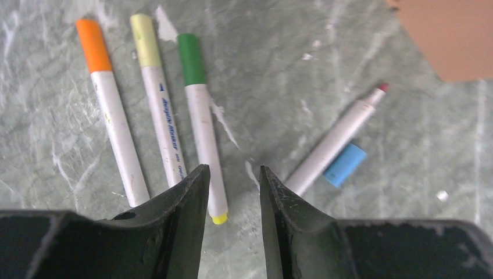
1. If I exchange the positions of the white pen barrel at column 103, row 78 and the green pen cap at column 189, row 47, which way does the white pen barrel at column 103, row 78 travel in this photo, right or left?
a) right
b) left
a
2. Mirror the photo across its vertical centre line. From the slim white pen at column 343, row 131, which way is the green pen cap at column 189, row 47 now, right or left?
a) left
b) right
b
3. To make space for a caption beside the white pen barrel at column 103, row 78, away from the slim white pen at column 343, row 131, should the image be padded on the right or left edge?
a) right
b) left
b
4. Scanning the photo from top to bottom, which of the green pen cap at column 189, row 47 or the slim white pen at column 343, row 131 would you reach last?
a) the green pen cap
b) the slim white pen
b
